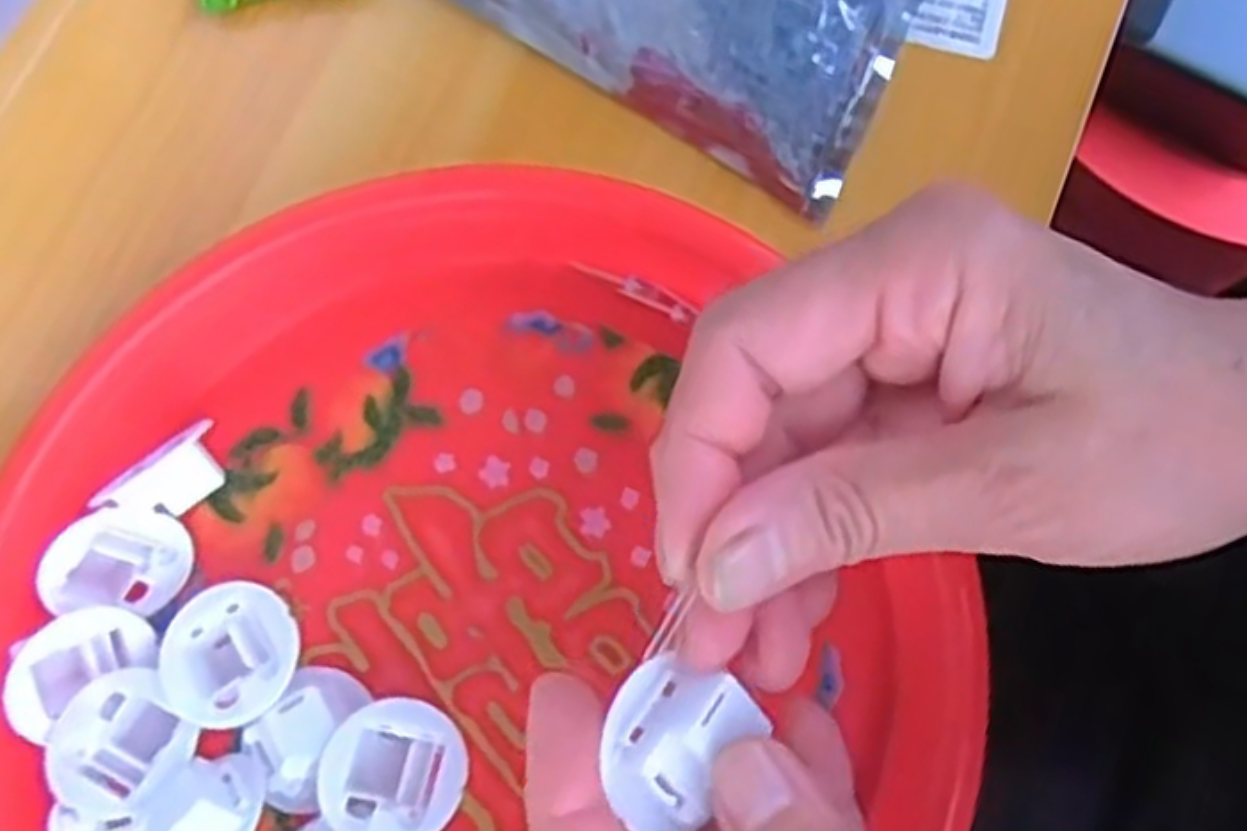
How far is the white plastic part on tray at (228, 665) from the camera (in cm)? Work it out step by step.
Endpoints: (228, 582), (228, 729)
Real span ≈ 3.6 cm
Span in pixels = 729 - 582 = 147 px
Focal length ≈ 1190 px
Distance = focal length · real span / span in pixels = 1190 · 3.6 / 147 = 29.1 cm
